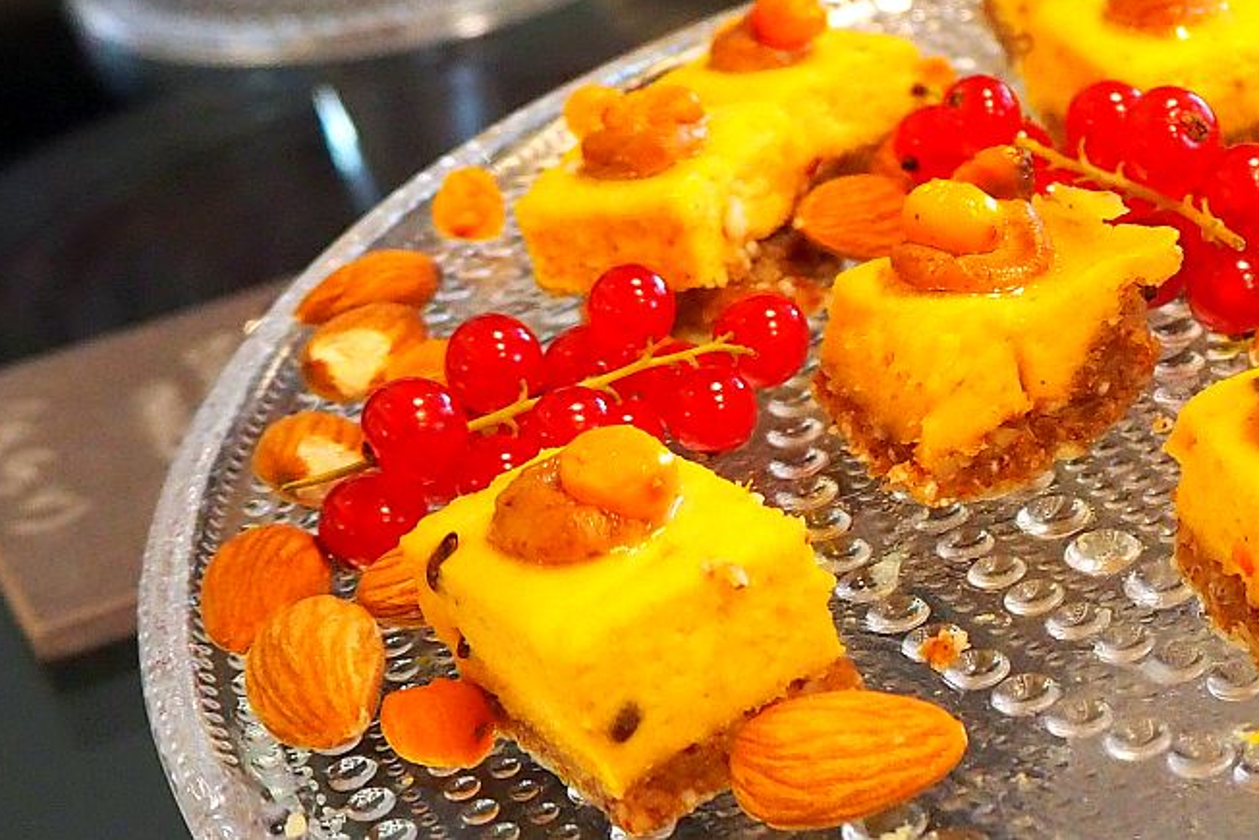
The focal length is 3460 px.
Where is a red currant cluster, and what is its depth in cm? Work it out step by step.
Position in the image: (557, 400)
Opposite edges: (321, 504), (800, 311)
Span in pixels = √((800 − 321)² + (504 − 311)²) = 516 px
Actual span ≈ 6.1 cm
Distance from the camera = focal length × actual span ÷ span in pixels = 3460 × 6.1 ÷ 516 = 40.9 cm
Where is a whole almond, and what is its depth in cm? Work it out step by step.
Position in the image: (315, 672)
Opposite edges: (294, 746), (338, 599)
Span in pixels = √((338 − 294)² + (746 − 599)²) = 153 px
Actual span ≈ 1.7 cm
Distance from the camera = focal length × actual span ÷ span in pixels = 3460 × 1.7 ÷ 153 = 38.4 cm
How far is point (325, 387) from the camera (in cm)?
42.1
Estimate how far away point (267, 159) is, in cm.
58.6
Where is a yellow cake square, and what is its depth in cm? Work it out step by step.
Position in the image: (995, 356)
Opposite edges: (840, 429), (1176, 267)
Span in pixels = √((1176 − 840)² + (429 − 267)²) = 373 px
Actual span ≈ 4.4 cm
Distance from the camera = focal length × actual span ÷ span in pixels = 3460 × 4.4 ÷ 373 = 40.8 cm
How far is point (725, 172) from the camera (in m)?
0.434
